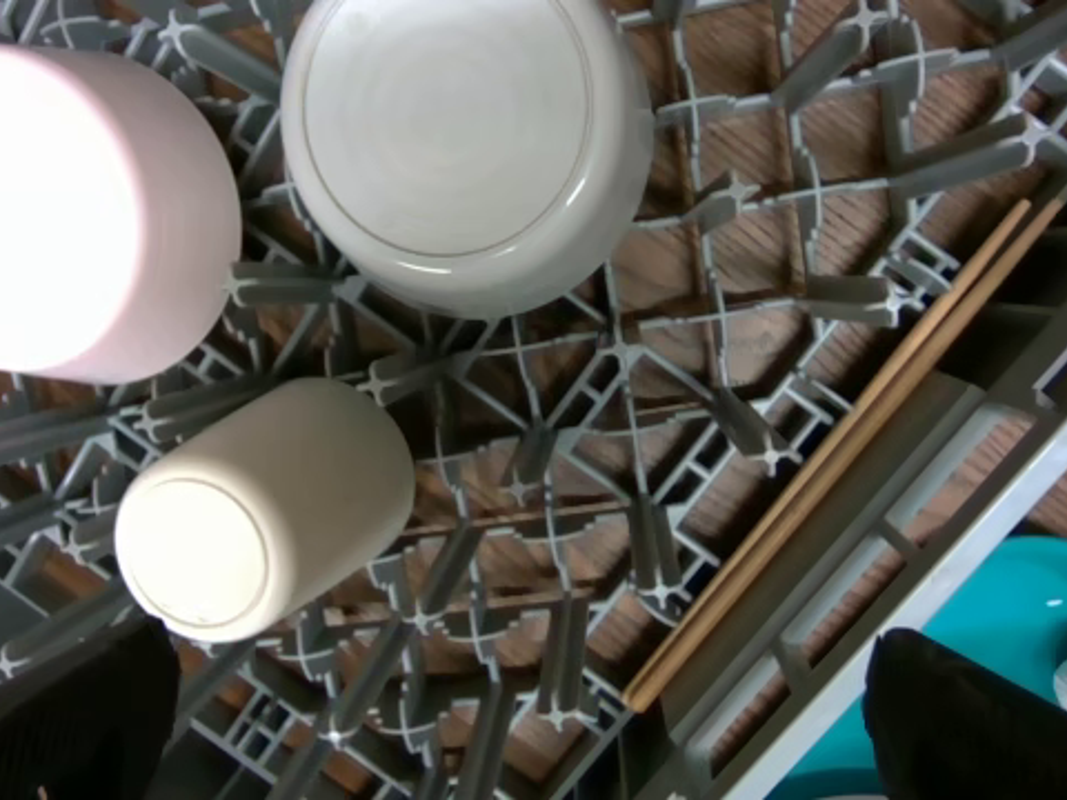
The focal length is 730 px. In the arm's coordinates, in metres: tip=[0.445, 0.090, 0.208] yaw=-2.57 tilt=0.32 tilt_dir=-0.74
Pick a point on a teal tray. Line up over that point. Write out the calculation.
Teal tray: pixel (1048, 598)
Spot straight below the gripper: (564, 416)
Gap right in the image ≈ 0.199 m
Gap up in the image ≈ -0.073 m
Image right, in the arm's axes = (cos(yaw), sin(yaw)) = (cos(-2.57), sin(-2.57)) = (-0.841, -0.541)
Image up, in the arm's axes = (-sin(yaw), cos(yaw)) = (0.541, -0.841)
Move = gap right × image right + gap up × image up = 0.199 × (-0.841, -0.541) + (-0.073) × (0.541, -0.841) = (-0.207, -0.046) m
Goal = tip + move = (0.445, 0.090) + (-0.207, -0.046) = (0.238, 0.044) m
Length of the move = √((-0.207)² + (-0.046)²) = 0.212 m
Lined up before the move (within 0.02 m)? 0.212 ≥ 0.02, so no
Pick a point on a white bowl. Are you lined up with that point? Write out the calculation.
White bowl: pixel (465, 103)
Spot straight below the gripper: (564, 416)
Gap right in the image ≈ -0.026 m
Gap up in the image ≈ 0.100 m
Image right, in the arm's axes = (cos(yaw), sin(yaw)) = (cos(-2.57), sin(-2.57)) = (-0.841, -0.541)
Image up, in the arm's axes = (-sin(yaw), cos(yaw)) = (0.541, -0.841)
Move = gap right × image right + gap up × image up = -0.026 × (-0.841, -0.541) + 0.100 × (0.541, -0.841) = (0.076, -0.070) m
Goal = tip + move = (0.445, 0.090) + (0.076, -0.070) = (0.521, 0.020) m
Length of the move = √(0.076² + (-0.070)²) = 0.103 m
Lined up (within 0.02 m)? 0.103 ≥ 0.02, so no
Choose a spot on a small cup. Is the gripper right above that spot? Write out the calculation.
Small cup: pixel (272, 503)
Spot straight below the gripper: (564, 416)
Gap right in the image ≈ -0.079 m
Gap up in the image ≈ -0.010 m
Image right, in the arm's axes = (cos(yaw), sin(yaw)) = (cos(-2.57), sin(-2.57)) = (-0.841, -0.541)
Image up, in the arm's axes = (-sin(yaw), cos(yaw)) = (0.541, -0.841)
Move = gap right × image right + gap up × image up = -0.079 × (-0.841, -0.541) + (-0.010) × (0.541, -0.841) = (0.061, 0.051) m
Goal = tip + move = (0.445, 0.090) + (0.061, 0.051) = (0.506, 0.141) m
Length of the move = √(0.061² + 0.051²) = 0.080 m
Lined up (within 0.02 m)? 0.080 ≥ 0.02, so no
